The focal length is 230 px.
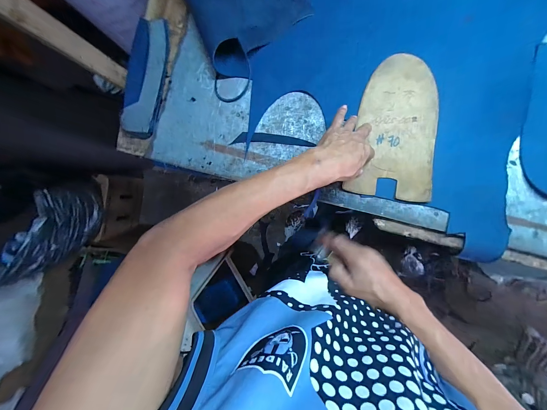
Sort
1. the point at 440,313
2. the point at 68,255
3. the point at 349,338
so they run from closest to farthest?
the point at 349,338, the point at 68,255, the point at 440,313

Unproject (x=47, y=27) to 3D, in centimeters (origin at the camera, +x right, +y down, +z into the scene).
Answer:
(-32.5, -25.5, 33.6)

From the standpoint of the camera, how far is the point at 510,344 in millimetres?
1217

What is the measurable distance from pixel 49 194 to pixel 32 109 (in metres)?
0.345

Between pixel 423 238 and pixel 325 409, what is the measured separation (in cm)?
35.5

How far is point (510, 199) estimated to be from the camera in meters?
0.406

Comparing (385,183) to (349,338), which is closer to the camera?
(349,338)

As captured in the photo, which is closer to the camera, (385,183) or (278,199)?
(278,199)

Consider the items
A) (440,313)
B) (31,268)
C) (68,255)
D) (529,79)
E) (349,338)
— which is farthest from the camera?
(440,313)

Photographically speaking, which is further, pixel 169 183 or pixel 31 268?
pixel 169 183

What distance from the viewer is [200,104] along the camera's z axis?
466mm

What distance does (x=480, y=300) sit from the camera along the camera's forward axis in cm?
122.6

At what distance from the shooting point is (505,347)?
1217 mm

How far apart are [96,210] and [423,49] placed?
4.483 feet

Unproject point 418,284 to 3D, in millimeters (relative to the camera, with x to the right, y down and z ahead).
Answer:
(791, 431, 1273)

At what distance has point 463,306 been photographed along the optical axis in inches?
49.04

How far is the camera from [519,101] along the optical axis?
0.406 meters

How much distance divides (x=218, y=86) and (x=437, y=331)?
0.536m

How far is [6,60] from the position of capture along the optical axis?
839mm

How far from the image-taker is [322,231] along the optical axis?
1.248m

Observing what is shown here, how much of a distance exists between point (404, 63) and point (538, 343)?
156.7 cm

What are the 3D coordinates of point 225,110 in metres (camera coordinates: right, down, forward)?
(-0.095, -0.187, 0.460)

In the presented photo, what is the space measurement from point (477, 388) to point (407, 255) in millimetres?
1079
